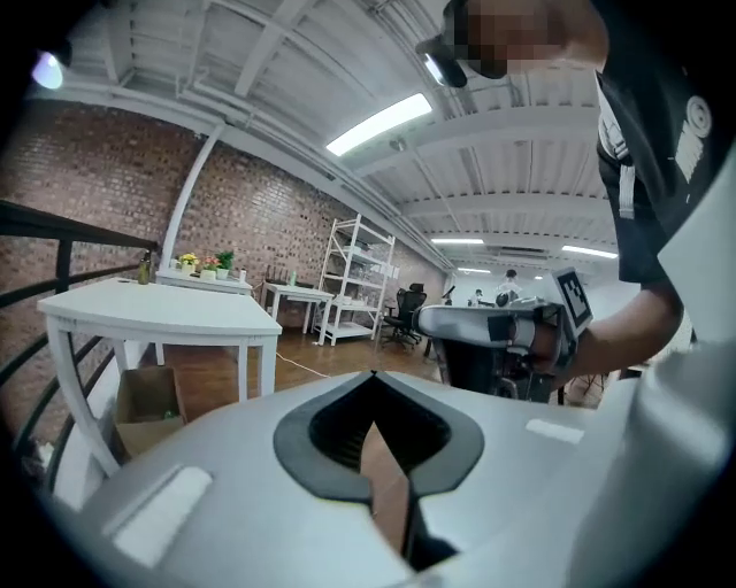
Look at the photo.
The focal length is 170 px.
distance camera to the point at (451,140) = 1.29 meters.
the point at (315,155) camera depth = 1.86 meters.
the point at (450,185) distance from viewpoint = 2.44 meters.
proximity winner the point at (416,355) vs the point at (239,312) = The point at (239,312).
straight-line distance the point at (275,289) to the point at (416,355) = 2.29 meters.
the point at (315,155) / the point at (239,312) distance = 2.27 meters.
3D distance between the point at (450,185) and the point at (345,207) = 1.81 meters.
the point at (345,207) vs the point at (275,289) nearer = The point at (275,289).
